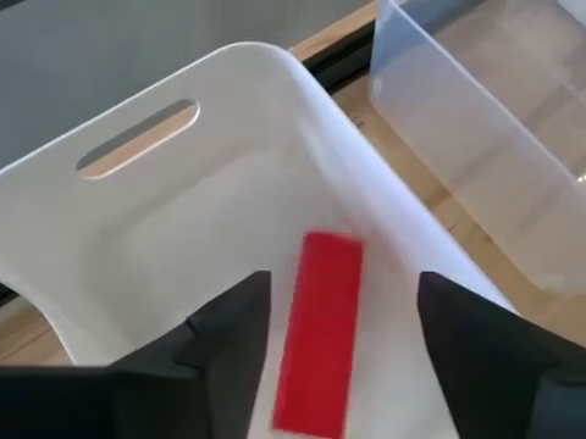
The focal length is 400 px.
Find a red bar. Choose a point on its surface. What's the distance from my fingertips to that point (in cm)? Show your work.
Where the fingertips would meet: pixel (351, 292), depth: about 11.0 cm
Red bar: pixel (319, 329), depth: about 18.6 cm
Forward = object depth - fingertip depth = 18.6 - 11.0 = 7.6 cm
Right of the fingertips: about -0.8 cm
Down from the fingertips: about 3.1 cm
Distance = sqrt(forward^2 + right^2 + down^2) = sqrt(7.6^2 + (-0.8)^2 + 3.1^2) = 8.2 cm
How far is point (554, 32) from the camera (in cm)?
27.8
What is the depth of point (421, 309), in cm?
10.3
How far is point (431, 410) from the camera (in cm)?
19.8
